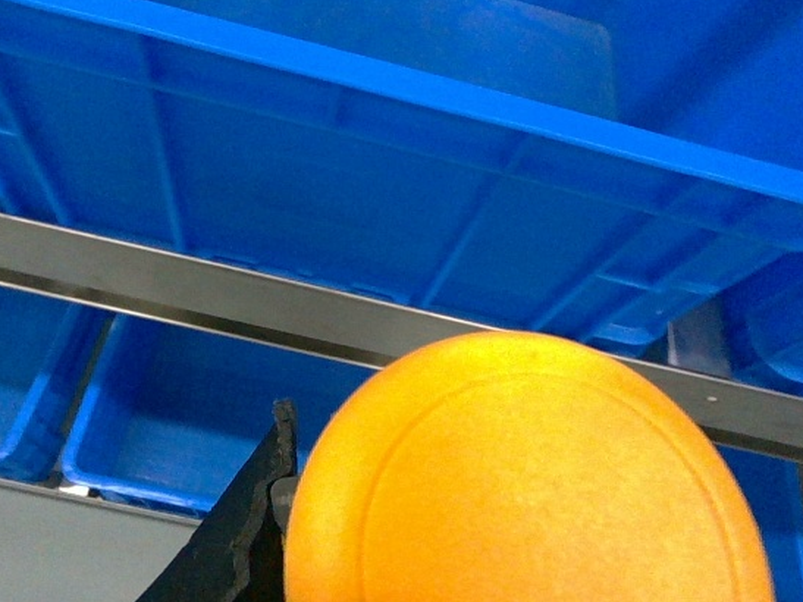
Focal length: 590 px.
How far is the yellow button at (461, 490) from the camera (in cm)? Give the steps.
Physical size ≈ 5.1 cm
Edge pixels: (297, 490), (740, 490)
Size in pixels = 740 − 297 = 443 px
Distance from the camera = focal length × physical size / size in pixels = 590 × 5.1 / 443 = 6.8 cm
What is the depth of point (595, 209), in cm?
24.0
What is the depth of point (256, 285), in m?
0.32
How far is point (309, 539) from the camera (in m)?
0.07
